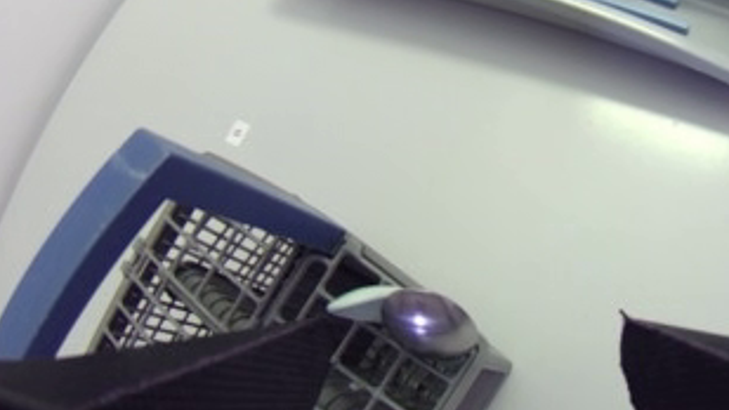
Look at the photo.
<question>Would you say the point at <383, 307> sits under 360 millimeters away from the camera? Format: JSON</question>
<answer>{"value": true}</answer>
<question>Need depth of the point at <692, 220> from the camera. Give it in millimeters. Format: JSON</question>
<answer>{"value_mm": 252}</answer>
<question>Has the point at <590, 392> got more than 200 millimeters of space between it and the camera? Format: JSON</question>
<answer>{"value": true}</answer>
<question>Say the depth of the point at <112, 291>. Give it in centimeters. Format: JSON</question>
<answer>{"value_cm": 38.2}</answer>
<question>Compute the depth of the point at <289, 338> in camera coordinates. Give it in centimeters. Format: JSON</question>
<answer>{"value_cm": 9.8}</answer>
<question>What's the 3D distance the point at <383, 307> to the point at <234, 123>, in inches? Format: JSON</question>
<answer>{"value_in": 10.7}</answer>
